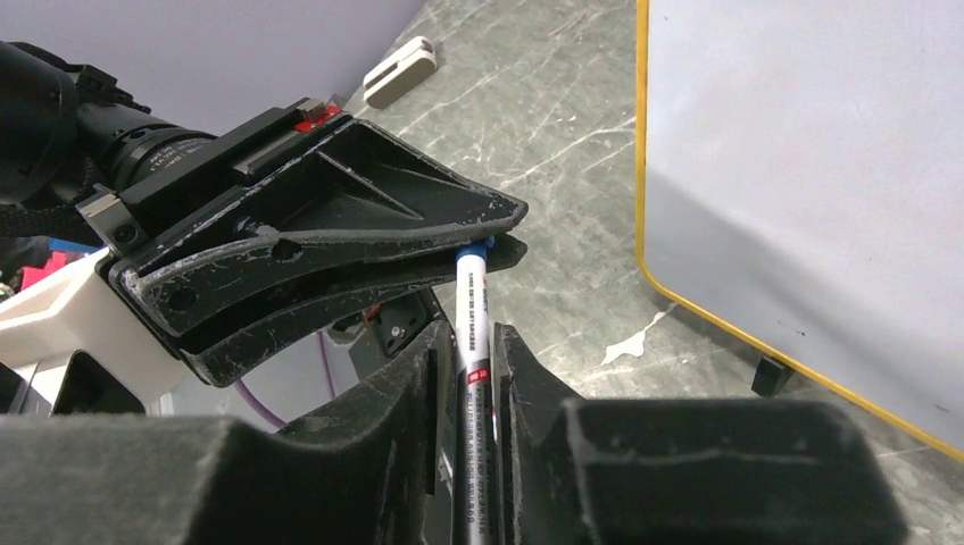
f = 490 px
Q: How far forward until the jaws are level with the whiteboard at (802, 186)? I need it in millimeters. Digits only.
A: 86
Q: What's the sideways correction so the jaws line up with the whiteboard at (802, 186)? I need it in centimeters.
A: right by 14.3
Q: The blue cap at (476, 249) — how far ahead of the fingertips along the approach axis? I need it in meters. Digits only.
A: 0.033
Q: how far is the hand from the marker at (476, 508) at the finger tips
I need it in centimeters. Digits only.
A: 6.1
